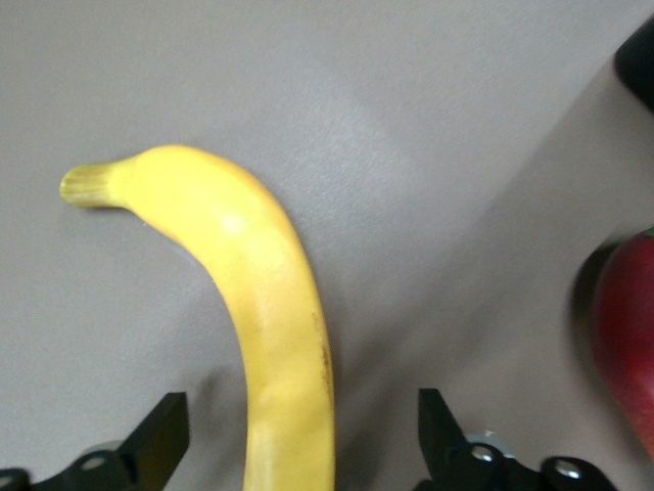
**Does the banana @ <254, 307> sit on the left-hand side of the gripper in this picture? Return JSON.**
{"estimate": true}

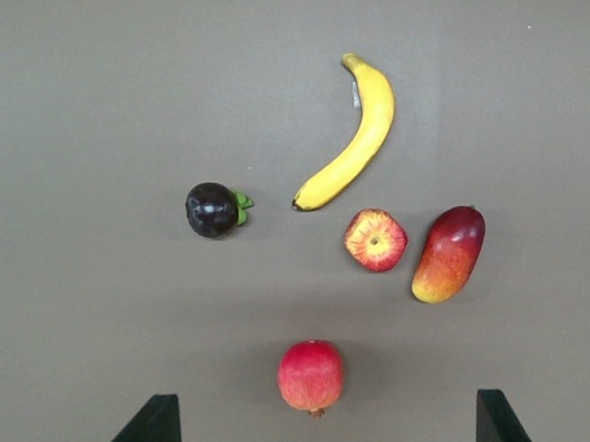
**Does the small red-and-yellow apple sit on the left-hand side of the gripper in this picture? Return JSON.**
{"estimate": false}

